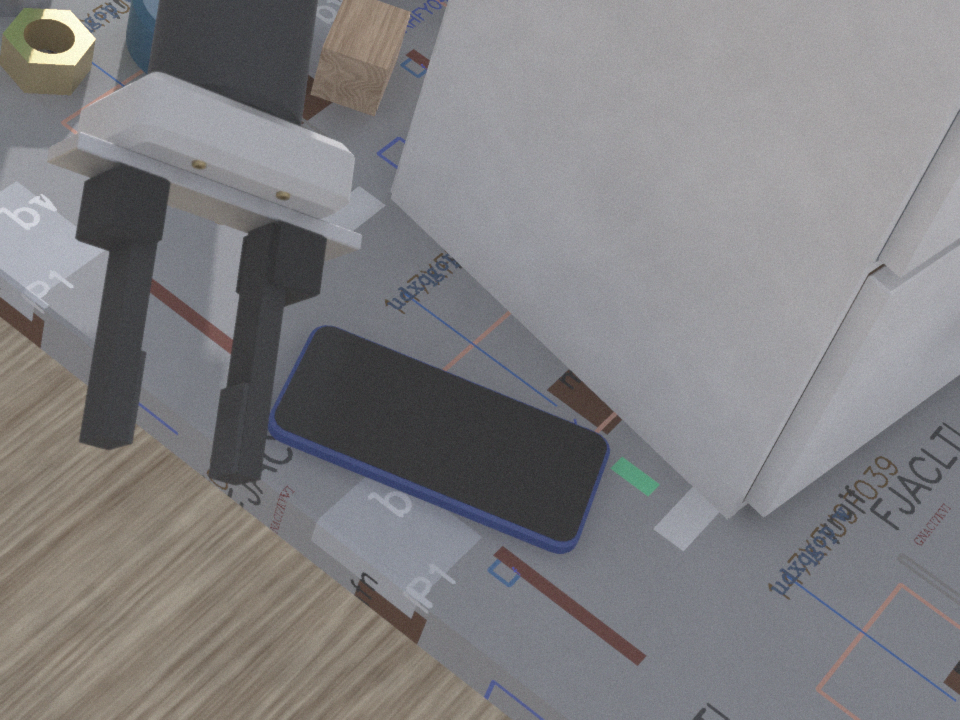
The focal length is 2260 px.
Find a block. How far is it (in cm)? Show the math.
Location: (360, 54)
Opposite edges: (325, 41), (394, 65)
Apparent span = sqrt((394 - 325)^2 + (65 - 41)^2) = 73 px
True span ≈ 3.6 cm
Depth = focal length * true span / apparent span = 2260 * 3.6 / 73 = 111.5 cm
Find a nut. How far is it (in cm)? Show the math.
Location: (50, 37)
Opposite edges: (45, 93), (50, 9)
Apparent span = sqrt((50 - 45)^2 + (93 - 9)^2) = 84 px
True span ≈ 4.3 cm
Depth = focal length * true span / apparent span = 2260 * 4.3 / 84 = 115.7 cm
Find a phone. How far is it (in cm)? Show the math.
Location: (440, 438)
Opposite edges: (288, 376), (592, 499)
Apparent span = sqrt((592 - 288)^2 + (499 - 376)^2) = 328 px
True span ≈ 14.6 cm
Depth = focal length * true span / apparent span = 2260 * 14.6 / 328 = 100.6 cm
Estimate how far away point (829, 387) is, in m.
0.954
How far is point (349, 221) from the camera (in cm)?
108.8
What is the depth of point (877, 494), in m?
1.057
